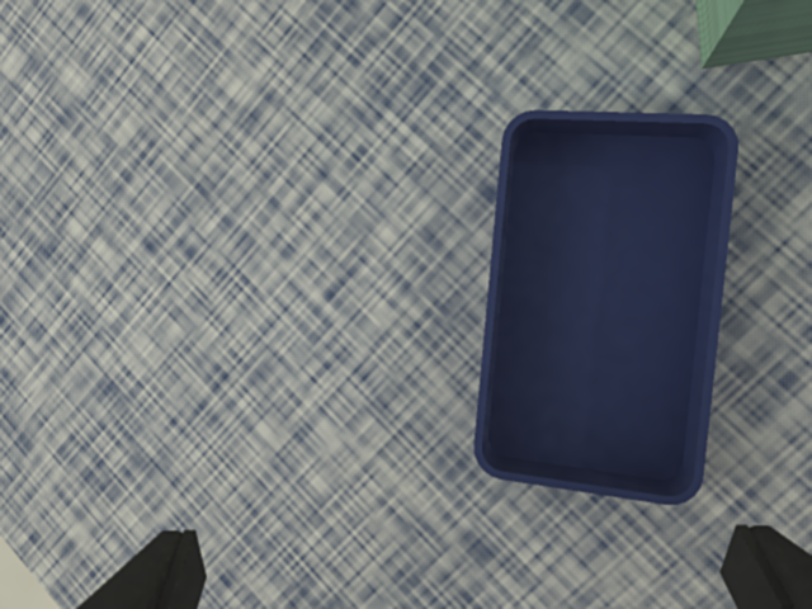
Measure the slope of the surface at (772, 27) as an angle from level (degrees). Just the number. 90
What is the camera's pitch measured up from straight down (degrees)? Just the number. 13
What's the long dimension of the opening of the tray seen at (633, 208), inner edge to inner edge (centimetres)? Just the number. 8
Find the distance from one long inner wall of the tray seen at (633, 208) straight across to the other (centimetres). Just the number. 4
